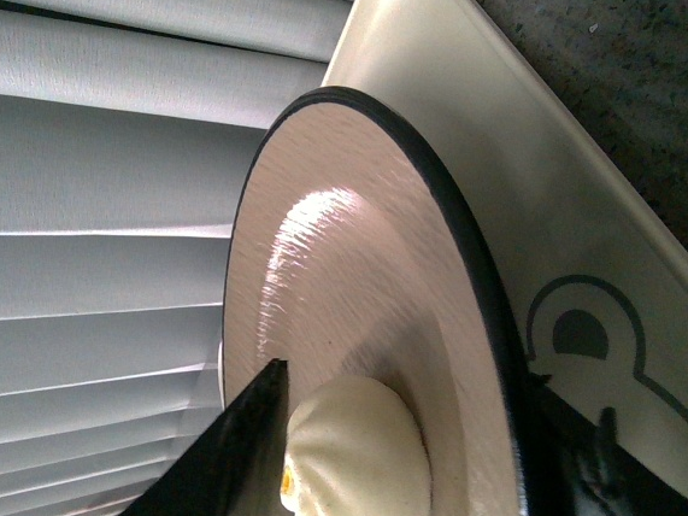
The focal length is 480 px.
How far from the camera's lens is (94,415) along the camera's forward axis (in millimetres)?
624

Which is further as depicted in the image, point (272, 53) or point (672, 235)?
point (272, 53)

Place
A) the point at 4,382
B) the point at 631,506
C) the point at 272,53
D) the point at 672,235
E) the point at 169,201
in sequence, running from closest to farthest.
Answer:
the point at 631,506 < the point at 672,235 < the point at 272,53 < the point at 169,201 < the point at 4,382

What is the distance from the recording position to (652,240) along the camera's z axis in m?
0.10

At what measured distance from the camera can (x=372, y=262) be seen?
0.16m

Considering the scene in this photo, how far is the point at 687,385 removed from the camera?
0.329ft

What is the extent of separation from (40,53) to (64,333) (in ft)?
1.15

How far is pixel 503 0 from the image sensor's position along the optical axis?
5.97 inches

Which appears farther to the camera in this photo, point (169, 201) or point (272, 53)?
point (169, 201)

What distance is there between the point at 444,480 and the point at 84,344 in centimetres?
48.0

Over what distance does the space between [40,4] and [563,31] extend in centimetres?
21.2

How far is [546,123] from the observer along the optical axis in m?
0.13

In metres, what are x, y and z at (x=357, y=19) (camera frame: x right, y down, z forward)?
(0.006, -0.105, 0.211)

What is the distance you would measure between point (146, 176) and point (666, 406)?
0.31 metres

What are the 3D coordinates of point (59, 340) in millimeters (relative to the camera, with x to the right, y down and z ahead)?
(-292, 85, 487)

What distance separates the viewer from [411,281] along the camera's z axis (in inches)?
5.48

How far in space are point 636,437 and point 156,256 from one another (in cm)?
38.6

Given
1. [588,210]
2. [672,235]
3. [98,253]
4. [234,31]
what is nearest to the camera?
[672,235]

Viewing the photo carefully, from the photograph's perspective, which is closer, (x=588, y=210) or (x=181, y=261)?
(x=588, y=210)

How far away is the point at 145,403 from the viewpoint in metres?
0.65

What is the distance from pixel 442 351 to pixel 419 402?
0.081 feet

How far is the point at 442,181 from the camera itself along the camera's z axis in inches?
3.86

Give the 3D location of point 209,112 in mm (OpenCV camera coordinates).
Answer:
(-77, -83, 274)
